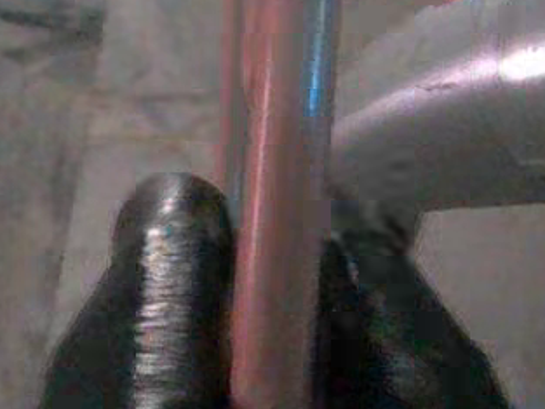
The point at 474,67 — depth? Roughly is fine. Roughly 10 in from the viewpoint.
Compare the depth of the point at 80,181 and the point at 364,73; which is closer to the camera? Pretty sure it's the point at 364,73.
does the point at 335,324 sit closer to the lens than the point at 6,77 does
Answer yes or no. yes
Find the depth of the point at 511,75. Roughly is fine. Roughly 10 in.
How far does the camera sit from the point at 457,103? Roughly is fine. The point at 457,103 sits about 10 in away.
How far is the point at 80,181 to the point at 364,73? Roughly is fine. The distance is about 21 in.
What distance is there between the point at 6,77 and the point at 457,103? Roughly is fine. My estimate is 27 in.
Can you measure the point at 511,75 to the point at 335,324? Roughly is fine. Looks like 8 in.
